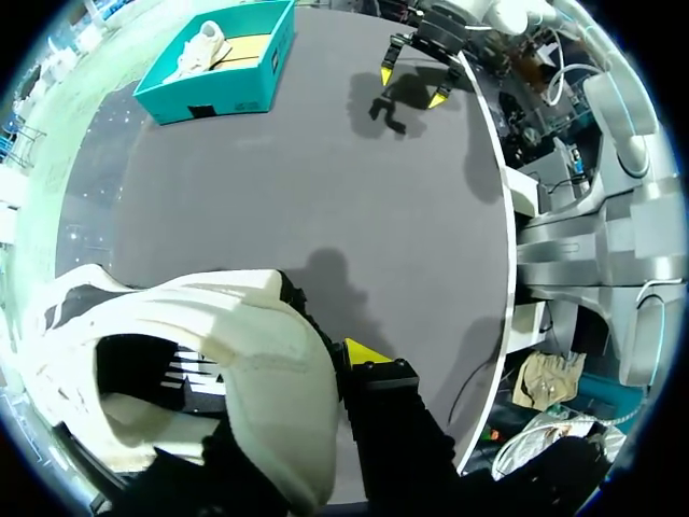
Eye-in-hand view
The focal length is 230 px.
Query: Estimate depth: pixel 361,222.
Result: 41.7 centimeters
Query: what is distance of pixel 179,109 to the camera
Result: 32.8 centimeters
Query: I want the depth gap: how far behind pixel 443,388 is pixel 511,164?
Result: 86.0 centimeters
Query: Which is more close to camera, pixel 404,81 or pixel 224,154?
Result: pixel 224,154
